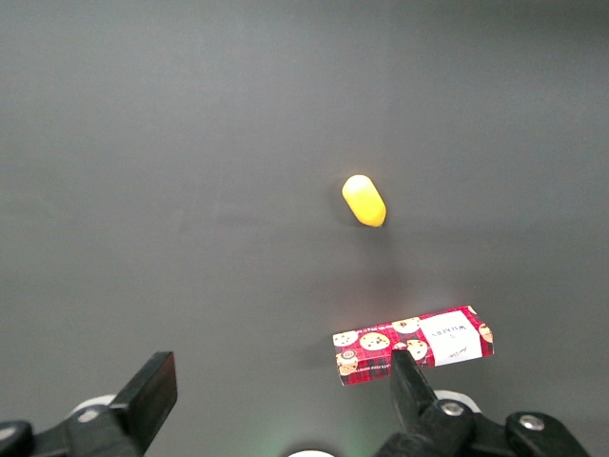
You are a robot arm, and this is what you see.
Say which is nearer to the lens: the spot at pixel (55, 340) or the spot at pixel (494, 47). Answer: spot at pixel (494, 47)
Measure the straight-line distance from the spot at pixel (126, 294) to the spot at pixel (494, 47). Measure in metres. Leave out the unit. Answer: 0.689
Camera distance of the spot at pixel (520, 177), in metres? Leave out the unit. Answer: 0.574
What's the length of the vector from the spot at pixel (520, 177) to the spot at pixel (129, 273), in metres? Leave out the unit. Answer: 0.647
Find the depth of the spot at pixel (129, 273). Measure in metres. Leave out the unit. Answer: 0.607
Checking: how far is the spot at pixel (55, 340) from the spot at pixel (249, 266), in metres? Leave out the unit. Answer: 0.365
Would the spot at pixel (508, 234) be more than 0.26 meters from the camera in this shot? Answer: Yes
